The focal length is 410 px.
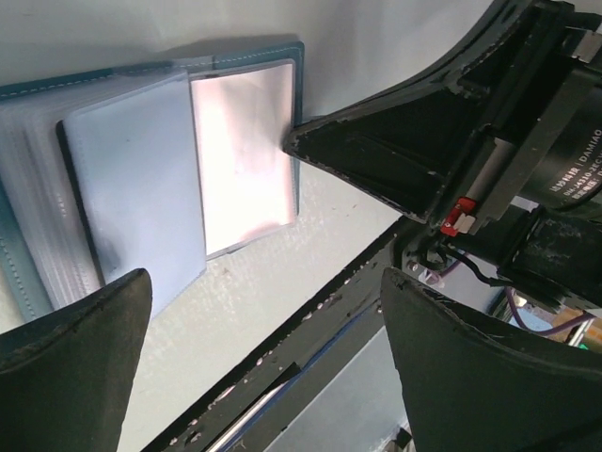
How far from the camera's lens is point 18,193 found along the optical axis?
130 millimetres

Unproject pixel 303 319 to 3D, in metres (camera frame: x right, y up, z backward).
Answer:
(0.001, -0.076, -0.330)

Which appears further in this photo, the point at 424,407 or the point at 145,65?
the point at 145,65

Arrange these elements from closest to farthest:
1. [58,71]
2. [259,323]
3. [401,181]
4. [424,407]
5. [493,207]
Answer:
[424,407] → [58,71] → [493,207] → [401,181] → [259,323]

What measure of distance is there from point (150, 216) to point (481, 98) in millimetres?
147

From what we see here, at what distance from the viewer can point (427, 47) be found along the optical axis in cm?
29.0

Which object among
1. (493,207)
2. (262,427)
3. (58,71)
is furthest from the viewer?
(262,427)

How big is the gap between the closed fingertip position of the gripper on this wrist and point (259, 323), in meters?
0.15

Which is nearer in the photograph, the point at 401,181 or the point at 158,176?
the point at 158,176

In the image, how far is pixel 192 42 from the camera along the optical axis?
16.6cm

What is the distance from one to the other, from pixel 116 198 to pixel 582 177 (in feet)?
0.62

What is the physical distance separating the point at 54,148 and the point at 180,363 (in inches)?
6.62

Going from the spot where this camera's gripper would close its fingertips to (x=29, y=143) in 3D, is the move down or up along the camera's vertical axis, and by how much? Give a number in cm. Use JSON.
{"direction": "up", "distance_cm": 4.4}

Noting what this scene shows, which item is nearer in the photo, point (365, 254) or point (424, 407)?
point (424, 407)

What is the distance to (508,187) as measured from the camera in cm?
18.0

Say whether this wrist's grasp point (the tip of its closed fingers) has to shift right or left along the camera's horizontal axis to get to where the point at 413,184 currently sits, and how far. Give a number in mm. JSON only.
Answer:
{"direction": "right", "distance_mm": 68}

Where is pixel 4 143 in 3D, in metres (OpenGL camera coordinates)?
(-0.094, 0.026, -0.120)

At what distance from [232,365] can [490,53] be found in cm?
24.3

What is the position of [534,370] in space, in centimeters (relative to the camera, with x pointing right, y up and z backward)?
(3.6, -2.2, -6.5)

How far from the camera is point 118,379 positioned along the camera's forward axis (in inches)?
4.35

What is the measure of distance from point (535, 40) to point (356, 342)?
31.7 centimetres

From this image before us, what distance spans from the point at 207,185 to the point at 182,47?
60 mm

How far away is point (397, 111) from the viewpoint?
19.4 centimetres

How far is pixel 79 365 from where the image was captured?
8.8 cm

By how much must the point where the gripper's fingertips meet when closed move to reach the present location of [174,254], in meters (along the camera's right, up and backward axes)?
(-0.043, 0.006, -0.027)

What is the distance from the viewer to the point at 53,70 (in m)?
0.13

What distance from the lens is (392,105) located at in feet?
0.62
